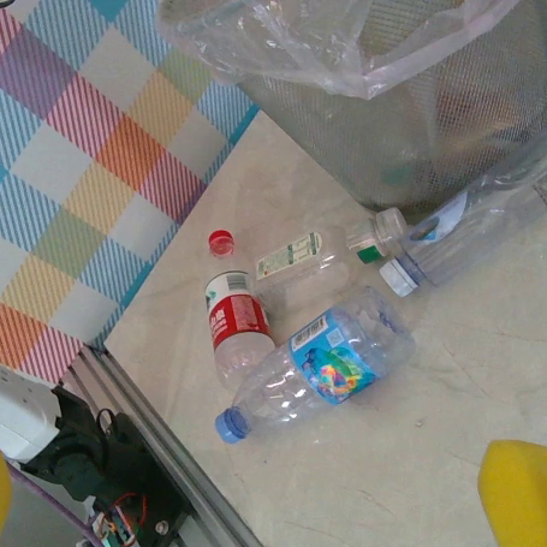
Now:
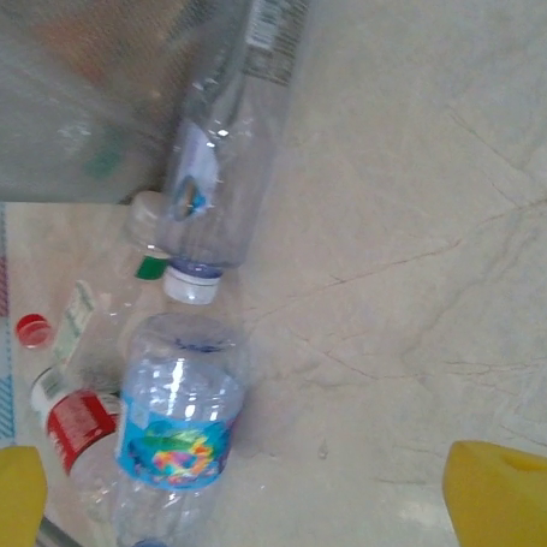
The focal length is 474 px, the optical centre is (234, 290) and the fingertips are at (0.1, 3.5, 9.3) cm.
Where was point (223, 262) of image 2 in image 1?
[432, 279]
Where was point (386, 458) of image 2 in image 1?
[466, 444]
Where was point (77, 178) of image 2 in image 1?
[373, 175]
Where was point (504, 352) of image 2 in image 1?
out of view
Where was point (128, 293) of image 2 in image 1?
[342, 260]
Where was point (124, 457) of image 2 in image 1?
[299, 353]
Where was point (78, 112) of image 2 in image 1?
[420, 144]
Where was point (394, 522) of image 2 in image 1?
[448, 482]
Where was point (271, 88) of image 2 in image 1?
[538, 204]
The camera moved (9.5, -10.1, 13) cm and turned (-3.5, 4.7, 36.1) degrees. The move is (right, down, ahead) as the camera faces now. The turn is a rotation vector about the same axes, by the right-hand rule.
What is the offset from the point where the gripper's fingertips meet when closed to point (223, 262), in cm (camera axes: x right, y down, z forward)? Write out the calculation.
In image 1: (432, 279)
Lens distortion: small
Without the rotation = (432, 279) rotated by (3.5, -4.7, -36.1) degrees = (340, 151)
Shift in x = 340 - 223 = 117 px
Pixels from centre = 340 - 234 = 106 px
Depth = (focal length * move right - pixels from centre * move ahead) / shift = (474 * 9.5 - 106 * 13) / 117 = (4503 - 1378) / 117 = 3125 / 117 = 26.7 cm
Right of the camera = (x - centre x) * depth / focal length = (223 - 234) * 26.7 / 474 = -0.6 cm
Down from the camera = (y - centre y) * depth / focal length = (262 - 290) * 26.7 / 474 = -1.6 cm
Offset = (right, down, depth) - fingertips = (-0.6, -1.6, 26.7) - (0.1, 3.5, 9.3) = (-0.7, -5.1, 17.4) cm
Between the fingers? no
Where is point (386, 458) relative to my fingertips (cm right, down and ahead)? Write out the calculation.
In image 1: (466, 444)
Lens distortion: small
Without the rotation = (466, 444) rotated by (3.5, -4.7, -36.1) degrees = (455, 263)
Shift in y = 263 - 458 = -195 px
Pixels from centre = 263 - 290 = -27 px
Depth = (focal length * move down - pixels from centre * move ahead) / shift = (474 * (-10.1) - (-27) * 13) / (-195) = (-4787.4 - (-351)) / (-195) = -4436.4 / (-195) = 22.8 cm
Right of the camera = (x - centre x) * depth / focal length = (386 - 234) * 22.8 / 474 = 7.3 cm
Down from the camera = (y - centre y) * depth / focal length = (458 - 290) * 22.8 / 474 = 8.1 cm
Offset = (right, down, depth) - fingertips = (7.3, 8.1, 22.8) - (0.1, 3.5, 9.3) = (7.2, 4.6, 13.5) cm
Between the fingers? no
